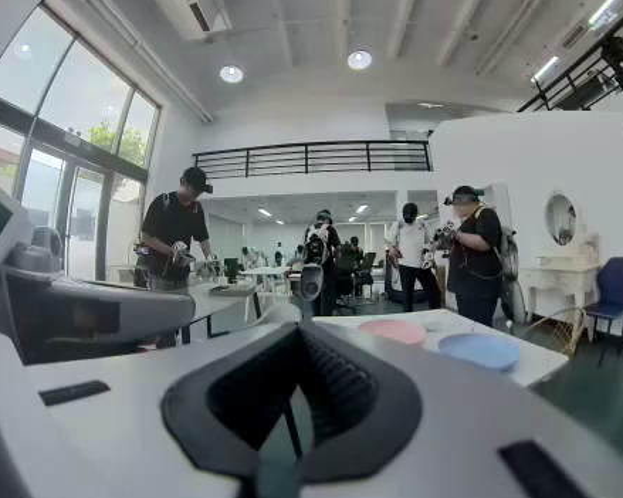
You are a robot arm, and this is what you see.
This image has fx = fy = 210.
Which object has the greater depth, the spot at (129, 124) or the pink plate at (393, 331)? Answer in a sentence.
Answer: From the camera's viewpoint, the farther of the spot at (129, 124) and the pink plate at (393, 331) is the spot at (129, 124).
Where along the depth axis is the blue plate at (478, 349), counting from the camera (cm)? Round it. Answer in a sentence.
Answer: From the viewpoint of this photo, the blue plate at (478, 349) is 56 centimetres away.
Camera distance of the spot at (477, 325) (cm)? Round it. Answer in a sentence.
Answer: The z-distance from the camera to the spot at (477, 325) is 75 centimetres.
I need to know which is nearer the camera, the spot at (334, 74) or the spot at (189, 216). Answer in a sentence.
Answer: The spot at (334, 74) and the spot at (189, 216) differ in depth, and the closer of them is the spot at (189, 216).
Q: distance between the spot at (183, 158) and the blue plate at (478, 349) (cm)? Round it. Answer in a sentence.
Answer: The spot at (183, 158) and the blue plate at (478, 349) sit about 596 centimetres from each other.
